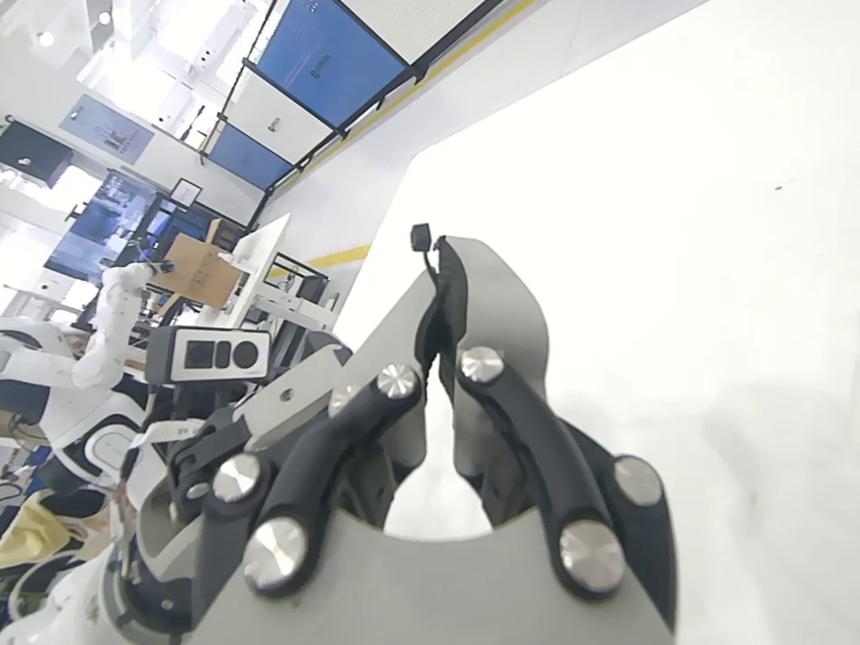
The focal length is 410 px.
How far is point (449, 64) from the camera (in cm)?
266.1
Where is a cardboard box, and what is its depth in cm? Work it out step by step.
Pixel: (202, 276)
Edge pixels: (188, 299), (211, 245)
Span in the image = √((211 - 188)² + (299 - 245)²) = 59 px
Physical span ≈ 21.9 cm
Distance = focal length · physical span / span in the image = 410 · 21.9 / 59 = 152.2 cm
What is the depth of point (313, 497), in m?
0.07
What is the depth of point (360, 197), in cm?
278.6
